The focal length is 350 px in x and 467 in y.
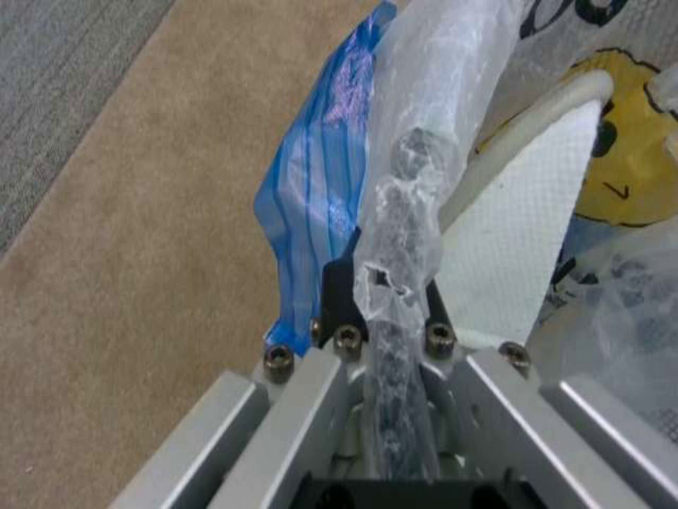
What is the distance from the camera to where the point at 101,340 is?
0.42 meters

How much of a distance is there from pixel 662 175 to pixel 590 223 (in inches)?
1.38

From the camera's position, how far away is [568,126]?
0.15 metres

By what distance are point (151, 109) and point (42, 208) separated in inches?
7.44

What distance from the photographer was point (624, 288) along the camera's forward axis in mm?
189

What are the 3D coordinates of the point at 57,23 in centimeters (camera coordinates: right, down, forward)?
(-50.3, -31.1, 60.3)

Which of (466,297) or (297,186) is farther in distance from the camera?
(466,297)

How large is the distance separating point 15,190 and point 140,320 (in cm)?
25.1

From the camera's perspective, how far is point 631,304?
0.619 ft

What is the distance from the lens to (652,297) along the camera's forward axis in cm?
18.0

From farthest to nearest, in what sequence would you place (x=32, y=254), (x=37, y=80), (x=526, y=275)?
(x=37, y=80) > (x=32, y=254) > (x=526, y=275)

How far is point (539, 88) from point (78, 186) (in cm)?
57.8

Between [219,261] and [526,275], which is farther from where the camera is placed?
[219,261]

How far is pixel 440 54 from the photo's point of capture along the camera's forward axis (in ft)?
0.37

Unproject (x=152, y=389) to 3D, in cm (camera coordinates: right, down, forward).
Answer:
(-22.6, 12.1, 41.0)

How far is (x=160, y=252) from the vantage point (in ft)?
1.55

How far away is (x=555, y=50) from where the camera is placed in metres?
0.15

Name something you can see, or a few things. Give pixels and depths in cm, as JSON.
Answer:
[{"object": "plastic bag", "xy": [417, 141], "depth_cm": 11.1}]
